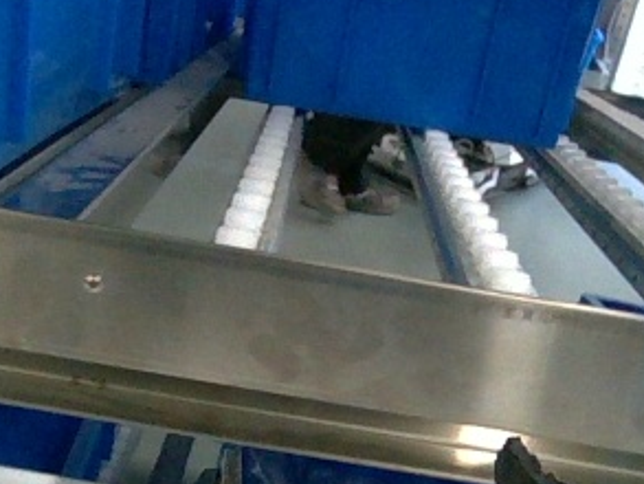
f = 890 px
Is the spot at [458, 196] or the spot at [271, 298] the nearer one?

the spot at [271, 298]

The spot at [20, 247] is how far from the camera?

38.5 cm

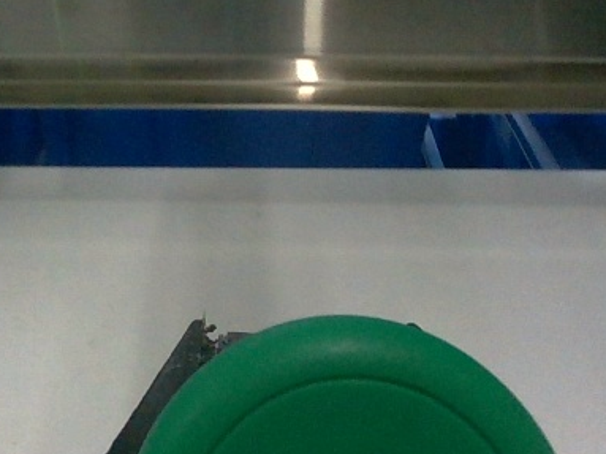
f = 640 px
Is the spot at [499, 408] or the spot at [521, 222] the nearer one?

the spot at [499, 408]

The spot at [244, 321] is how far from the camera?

36.6 cm

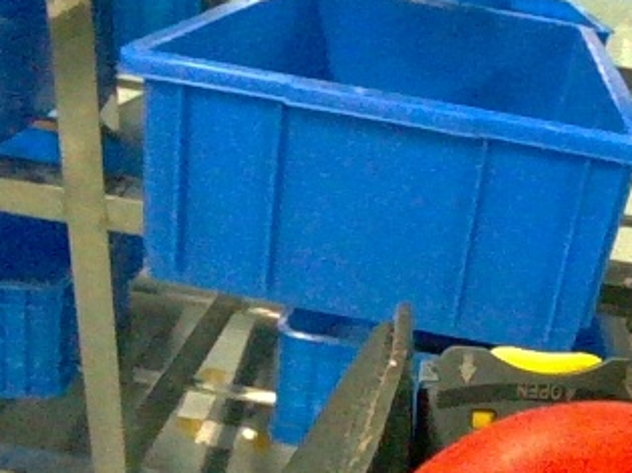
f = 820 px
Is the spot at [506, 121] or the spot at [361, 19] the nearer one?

the spot at [506, 121]

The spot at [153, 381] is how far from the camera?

111.5 cm

